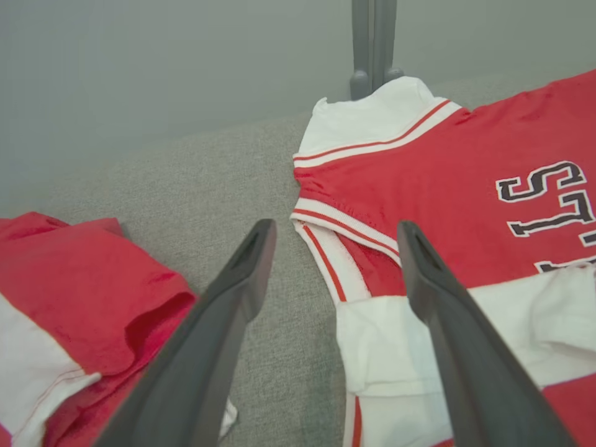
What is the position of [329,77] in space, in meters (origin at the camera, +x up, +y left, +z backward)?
(0.296, -0.064, -0.602)

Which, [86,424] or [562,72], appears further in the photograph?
[562,72]

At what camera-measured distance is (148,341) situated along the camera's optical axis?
17.5 cm

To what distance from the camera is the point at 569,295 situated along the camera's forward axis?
0.433 ft

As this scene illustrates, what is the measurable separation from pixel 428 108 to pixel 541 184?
0.111 metres

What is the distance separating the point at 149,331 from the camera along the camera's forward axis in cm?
17.6

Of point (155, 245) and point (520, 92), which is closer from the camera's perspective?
point (155, 245)

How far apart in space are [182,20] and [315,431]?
1.910 ft

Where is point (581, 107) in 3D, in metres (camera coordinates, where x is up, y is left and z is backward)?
(0.105, -0.256, -0.243)

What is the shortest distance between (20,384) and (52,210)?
19.7cm

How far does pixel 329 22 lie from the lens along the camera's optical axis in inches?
20.61

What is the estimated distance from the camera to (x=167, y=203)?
0.886 feet

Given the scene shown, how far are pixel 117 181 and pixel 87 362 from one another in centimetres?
19.8

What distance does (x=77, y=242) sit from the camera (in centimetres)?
21.2

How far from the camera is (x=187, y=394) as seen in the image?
60mm

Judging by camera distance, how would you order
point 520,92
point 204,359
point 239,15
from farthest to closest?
1. point 239,15
2. point 520,92
3. point 204,359

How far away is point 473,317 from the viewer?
0.220ft

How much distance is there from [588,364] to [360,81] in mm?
606

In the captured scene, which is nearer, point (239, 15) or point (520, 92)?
point (520, 92)

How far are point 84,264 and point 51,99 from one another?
20.81 inches

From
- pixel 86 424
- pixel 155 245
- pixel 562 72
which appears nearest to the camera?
pixel 86 424

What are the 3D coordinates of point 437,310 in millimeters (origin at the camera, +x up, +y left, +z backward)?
(-22, -35, -73)

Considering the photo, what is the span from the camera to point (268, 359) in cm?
17.6
